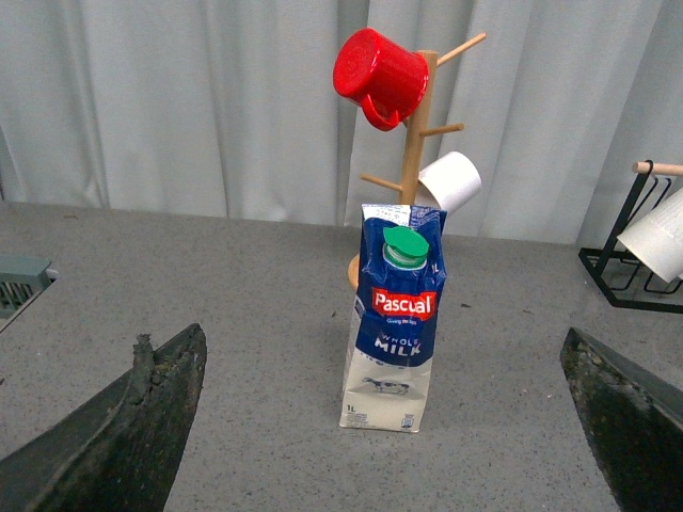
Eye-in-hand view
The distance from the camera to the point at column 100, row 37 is 58.1 cm.
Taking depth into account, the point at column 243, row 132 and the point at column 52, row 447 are 63.2 cm apart.
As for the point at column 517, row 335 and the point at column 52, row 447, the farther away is the point at column 517, row 335.
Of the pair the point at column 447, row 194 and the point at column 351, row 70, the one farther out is the point at column 447, row 194.
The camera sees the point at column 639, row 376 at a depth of 8.0 cm.
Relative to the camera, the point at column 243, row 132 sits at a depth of 64.3 cm.
